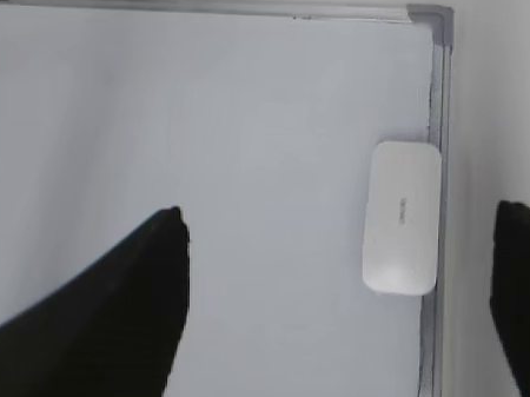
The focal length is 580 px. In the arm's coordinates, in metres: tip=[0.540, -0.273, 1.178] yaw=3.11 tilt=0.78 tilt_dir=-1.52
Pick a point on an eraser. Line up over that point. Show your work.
Eraser: at (402, 217)
Going straight down, the gripper lands at: (368, 312)
Gap right in the image ≈ 0.032 m
Gap up in the image ≈ 0.079 m
Image right, in the arm's axes = (cos(yaw), sin(yaw)) = (cos(3.11), sin(3.11)) = (-1.000, 0.032)
Image up, in the arm's axes = (-sin(yaw), cos(yaw)) = (-0.032, -1.000)
Move = gap right × image right + gap up × image up = 0.032 × (-1.000, 0.032) + 0.079 × (-0.032, -1.000) = (-0.035, -0.078) m
Goal = tip + move = (0.540, -0.273) + (-0.035, -0.078) = (0.505, -0.351) m
Distance to move = √((-0.035)² + (-0.078)²) = 0.085 m
Lined up before moving (within 0.02 m)? 0.085 ≥ 0.02, so no
